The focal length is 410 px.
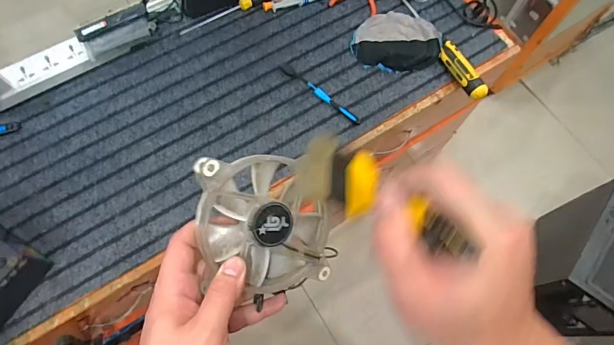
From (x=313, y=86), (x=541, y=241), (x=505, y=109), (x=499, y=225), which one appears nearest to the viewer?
(x=499, y=225)

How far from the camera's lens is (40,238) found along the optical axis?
67.4cm

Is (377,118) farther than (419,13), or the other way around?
(419,13)

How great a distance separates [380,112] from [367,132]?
0.052 meters

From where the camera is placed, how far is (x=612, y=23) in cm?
192.3

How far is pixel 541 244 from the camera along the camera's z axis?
4.185 ft

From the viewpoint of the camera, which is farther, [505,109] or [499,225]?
[505,109]

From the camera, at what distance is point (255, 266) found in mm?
366

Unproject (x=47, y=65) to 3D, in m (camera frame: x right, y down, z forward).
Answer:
(-0.472, -0.194, 0.751)

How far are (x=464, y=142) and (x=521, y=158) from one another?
23.0 cm

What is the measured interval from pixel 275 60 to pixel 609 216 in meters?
0.946

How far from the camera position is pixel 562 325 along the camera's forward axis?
1.247m

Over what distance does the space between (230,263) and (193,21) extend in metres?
0.645

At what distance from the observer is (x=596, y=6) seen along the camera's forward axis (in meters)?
1.552

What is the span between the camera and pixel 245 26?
840mm

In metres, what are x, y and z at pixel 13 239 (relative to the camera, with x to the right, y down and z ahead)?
(-0.481, 0.110, 0.677)

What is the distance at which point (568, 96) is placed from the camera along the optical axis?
6.104 ft

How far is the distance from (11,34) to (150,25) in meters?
1.529

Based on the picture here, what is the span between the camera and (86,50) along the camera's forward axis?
30.18 inches

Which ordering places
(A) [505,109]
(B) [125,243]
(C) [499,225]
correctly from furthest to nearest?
1. (A) [505,109]
2. (B) [125,243]
3. (C) [499,225]

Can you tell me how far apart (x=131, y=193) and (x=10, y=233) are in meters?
0.199

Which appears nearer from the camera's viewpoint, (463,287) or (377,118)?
(463,287)

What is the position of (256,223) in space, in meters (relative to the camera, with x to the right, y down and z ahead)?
(-0.043, 0.043, 0.350)
